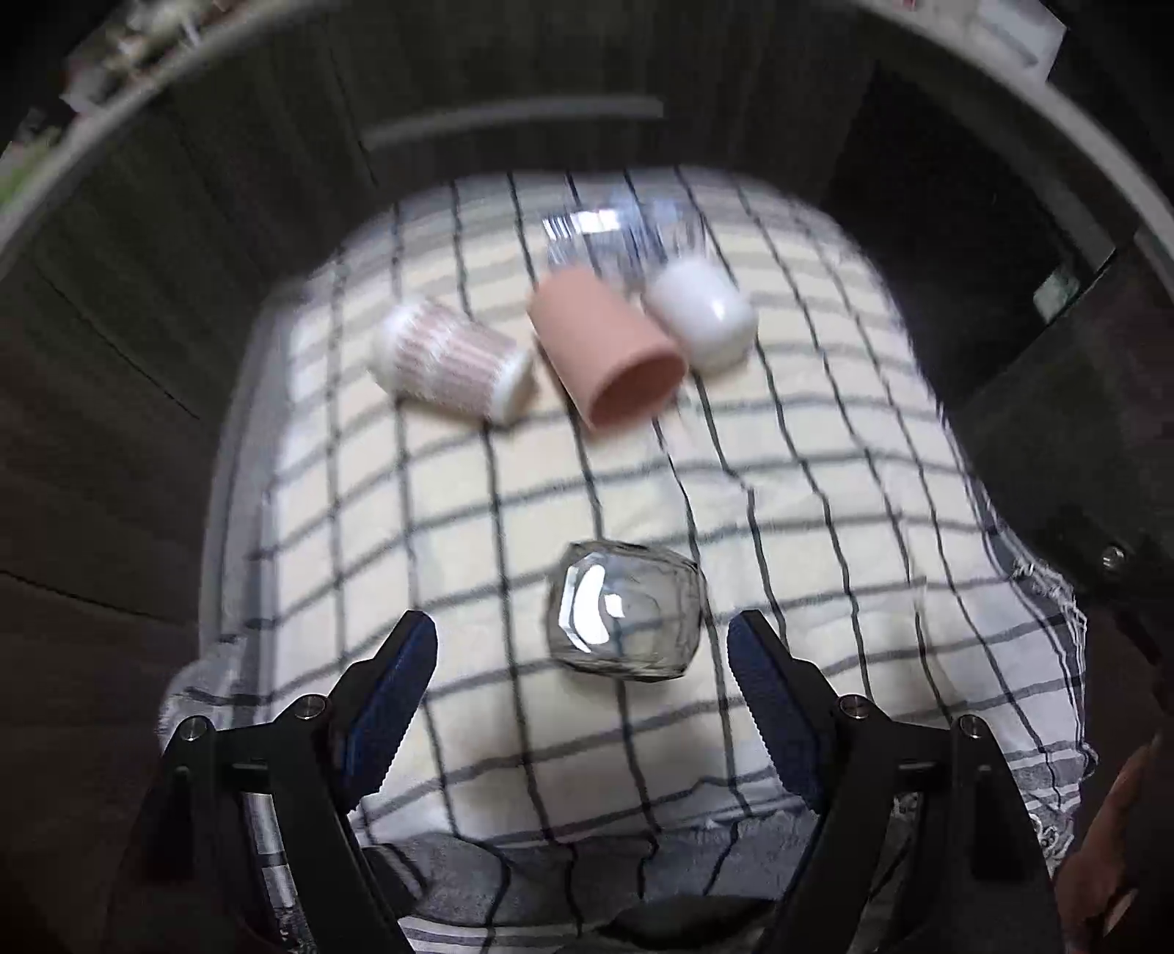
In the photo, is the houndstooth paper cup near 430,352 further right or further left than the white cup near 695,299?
left
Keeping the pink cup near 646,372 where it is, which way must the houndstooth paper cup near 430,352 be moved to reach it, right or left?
right
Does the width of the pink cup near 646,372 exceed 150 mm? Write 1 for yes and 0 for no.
0
